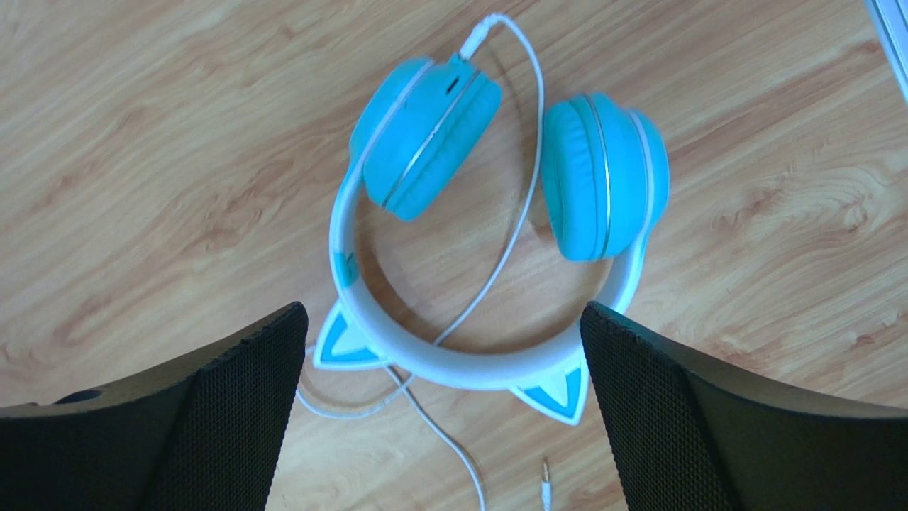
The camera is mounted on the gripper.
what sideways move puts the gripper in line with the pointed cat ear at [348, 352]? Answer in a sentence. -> It comes to 6.1 cm left.
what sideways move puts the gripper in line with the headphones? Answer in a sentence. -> It comes to 0.9 cm left.
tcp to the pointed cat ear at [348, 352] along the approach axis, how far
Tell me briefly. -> The pointed cat ear at [348, 352]: 5.0 cm.
